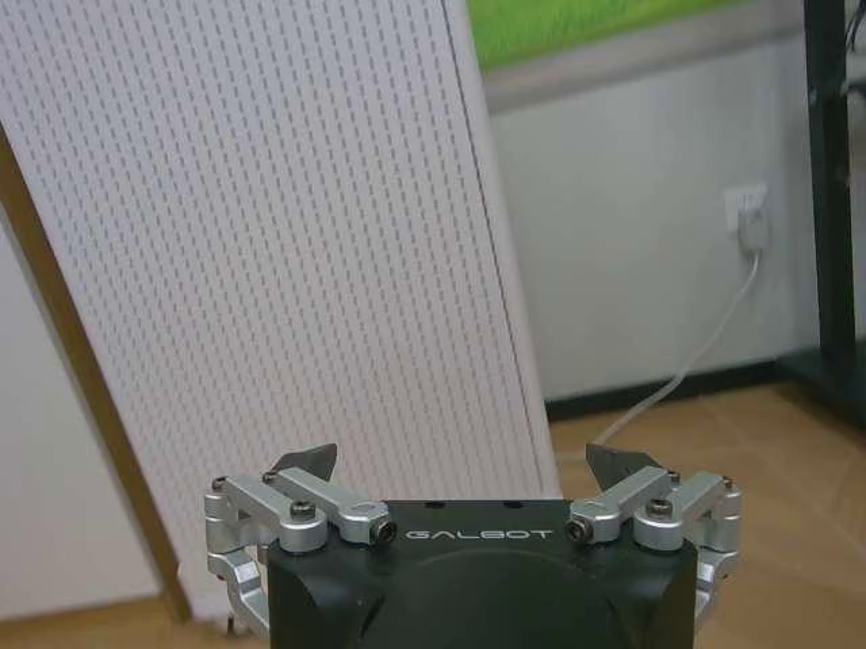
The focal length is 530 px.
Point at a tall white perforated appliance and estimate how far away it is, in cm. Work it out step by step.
Location: (272, 271)
Opposite edges: (77, 308), (508, 224)
Size in pixels = sqrt((508 - 77)**2 + (308 - 224)**2) = 439 px
True size ~ 54.1 cm
Distance = focal length * true size / size in pixels = 530 * 54.1 / 439 = 65.3 cm
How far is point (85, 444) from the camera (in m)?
0.766
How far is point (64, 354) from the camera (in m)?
0.735
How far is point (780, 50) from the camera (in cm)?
100.1
